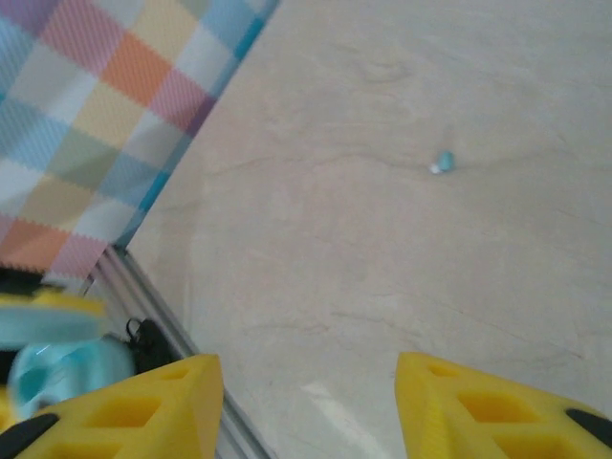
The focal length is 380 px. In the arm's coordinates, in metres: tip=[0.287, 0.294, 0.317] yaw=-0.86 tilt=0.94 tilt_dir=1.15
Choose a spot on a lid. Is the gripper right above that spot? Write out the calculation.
Lid: at (26, 325)
Spot straight below the gripper: (475, 371)
Offset right in the image: about -0.098 m
Offset up in the image: about 0.015 m
Image right, in the arm's axes = (cos(yaw), sin(yaw)) = (cos(-0.86), sin(-0.86)) = (0.652, -0.758)
Image up, in the arm's axes = (-sin(yaw), cos(yaw)) = (0.758, 0.652)
Move = offset right * image right + offset up * image up = -0.098 * (0.652, -0.758) + 0.015 * (0.758, 0.652) = (-0.053, 0.084) m
New position = tip + move = (0.287, 0.294) + (-0.053, 0.084) = (0.234, 0.378) m
Distance to move = sqrt((-0.053)^2 + 0.084^2) = 0.099 m
Lined up (within 0.02 m)? 0.099 >= 0.02, so no
